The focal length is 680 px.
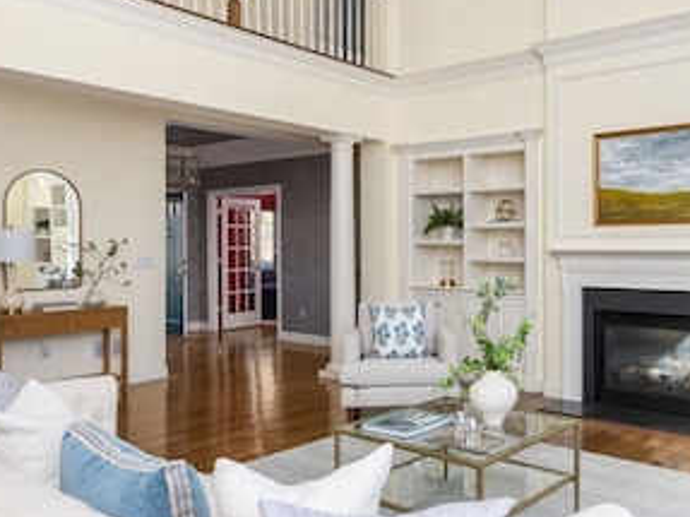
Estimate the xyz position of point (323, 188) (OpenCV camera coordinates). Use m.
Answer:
(-0.22, -0.93, 9.21)

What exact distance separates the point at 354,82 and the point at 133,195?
2.34m

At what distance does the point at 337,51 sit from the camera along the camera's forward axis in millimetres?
6548

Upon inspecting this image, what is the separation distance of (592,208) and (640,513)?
2.78m

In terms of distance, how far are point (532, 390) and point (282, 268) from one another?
4871mm

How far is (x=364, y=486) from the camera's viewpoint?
1422 millimetres

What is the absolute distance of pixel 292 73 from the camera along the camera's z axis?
228 inches

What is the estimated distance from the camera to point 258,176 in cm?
1018

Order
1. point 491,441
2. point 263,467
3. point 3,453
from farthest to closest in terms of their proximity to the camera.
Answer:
point 263,467
point 491,441
point 3,453

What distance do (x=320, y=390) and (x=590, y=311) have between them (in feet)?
7.98

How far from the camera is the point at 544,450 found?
397 cm

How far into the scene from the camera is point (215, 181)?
10827mm

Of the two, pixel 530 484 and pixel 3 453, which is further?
pixel 530 484

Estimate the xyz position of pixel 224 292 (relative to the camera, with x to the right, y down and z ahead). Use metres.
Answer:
(-1.71, 0.50, 10.61)

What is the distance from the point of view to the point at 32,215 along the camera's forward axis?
6.23 metres

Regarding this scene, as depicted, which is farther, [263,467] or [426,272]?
[426,272]

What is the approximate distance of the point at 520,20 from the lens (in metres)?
5.80

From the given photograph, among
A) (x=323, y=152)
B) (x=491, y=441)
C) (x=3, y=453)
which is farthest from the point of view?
(x=323, y=152)

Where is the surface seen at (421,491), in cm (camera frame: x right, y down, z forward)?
(38, 109, 317)

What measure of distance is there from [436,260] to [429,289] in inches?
13.6

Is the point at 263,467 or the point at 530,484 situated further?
the point at 263,467

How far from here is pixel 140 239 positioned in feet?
22.4

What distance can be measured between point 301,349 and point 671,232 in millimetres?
5004
